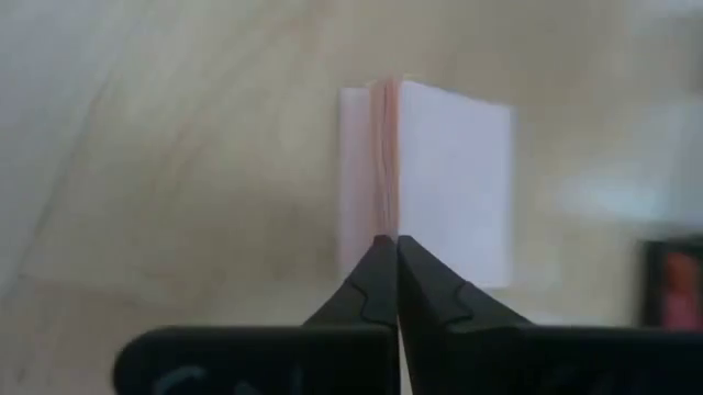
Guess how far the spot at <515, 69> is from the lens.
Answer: 6 inches
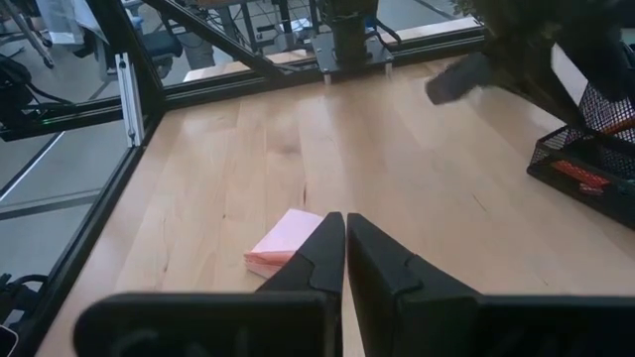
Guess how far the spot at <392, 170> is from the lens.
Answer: 14 inches
